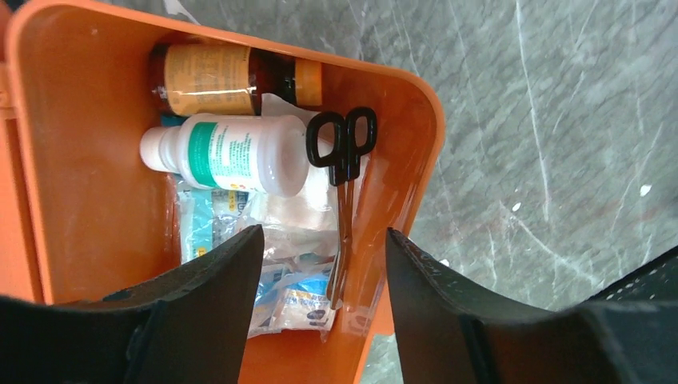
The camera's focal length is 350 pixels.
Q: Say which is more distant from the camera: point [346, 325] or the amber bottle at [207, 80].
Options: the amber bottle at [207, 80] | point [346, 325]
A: point [346, 325]
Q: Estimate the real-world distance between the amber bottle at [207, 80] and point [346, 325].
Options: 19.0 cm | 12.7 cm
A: 19.0 cm
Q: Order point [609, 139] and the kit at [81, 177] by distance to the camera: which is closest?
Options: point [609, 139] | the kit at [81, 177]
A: the kit at [81, 177]
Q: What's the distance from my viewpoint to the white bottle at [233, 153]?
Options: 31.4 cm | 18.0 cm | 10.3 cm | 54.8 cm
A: 18.0 cm
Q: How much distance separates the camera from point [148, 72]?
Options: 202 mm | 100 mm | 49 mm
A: 202 mm
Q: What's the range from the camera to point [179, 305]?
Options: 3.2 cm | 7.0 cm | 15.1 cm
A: 7.0 cm
